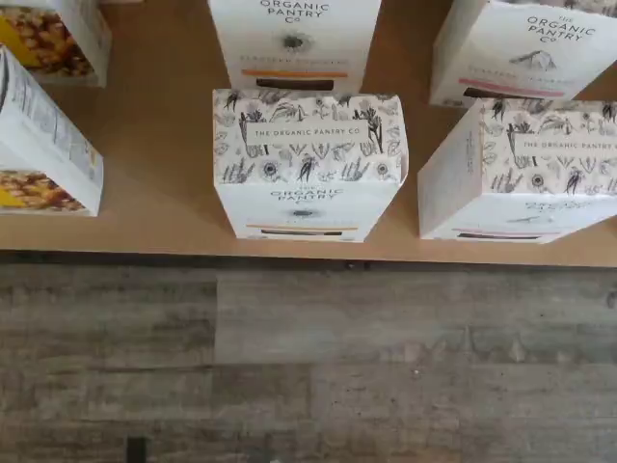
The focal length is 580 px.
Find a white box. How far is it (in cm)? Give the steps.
Pixel: (311, 166)
Edges: (214, 162), (407, 169)
Size in pixels = sqrt((407 - 214)**2 + (169 - 162)**2) = 193 px
True size ~ 12.3 cm
Distance from the camera = focal length * true size / size in pixels = 580 * 12.3 / 193 = 37.0 cm
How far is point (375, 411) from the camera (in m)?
0.586
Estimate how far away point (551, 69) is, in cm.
47.5
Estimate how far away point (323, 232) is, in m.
0.501
